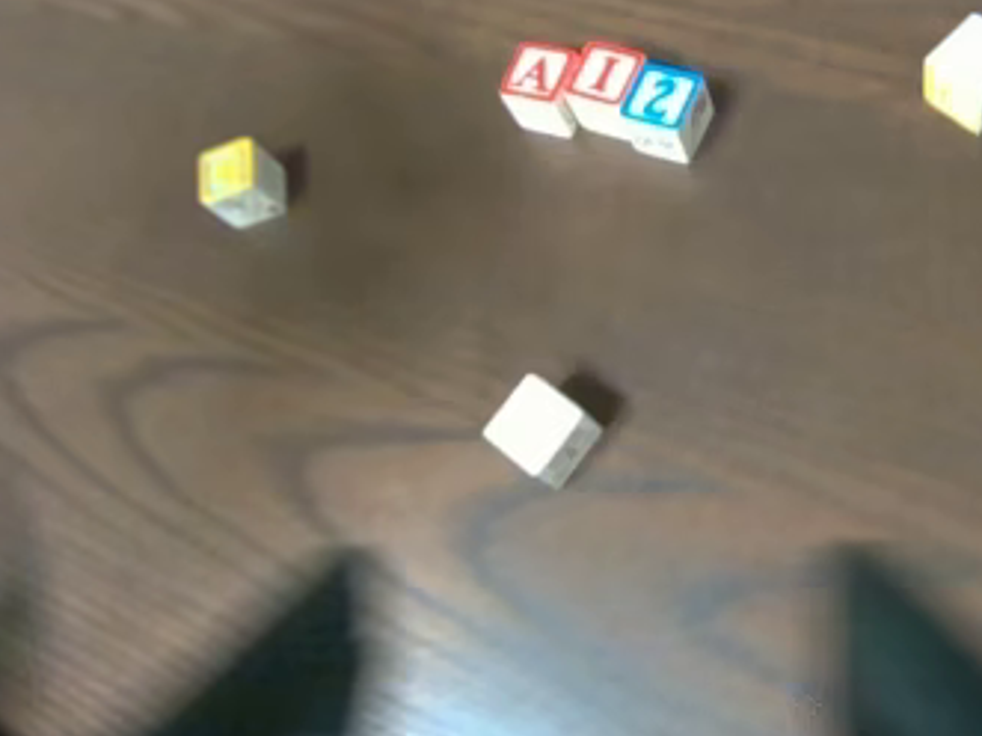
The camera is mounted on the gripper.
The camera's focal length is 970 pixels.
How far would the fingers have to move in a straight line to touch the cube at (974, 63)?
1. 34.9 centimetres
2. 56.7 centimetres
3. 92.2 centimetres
1.
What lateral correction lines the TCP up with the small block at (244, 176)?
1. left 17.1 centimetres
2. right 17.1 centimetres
1.
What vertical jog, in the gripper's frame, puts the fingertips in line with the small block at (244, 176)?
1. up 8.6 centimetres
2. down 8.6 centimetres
2.
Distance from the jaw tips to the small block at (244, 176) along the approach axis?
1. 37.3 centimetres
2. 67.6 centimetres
1.
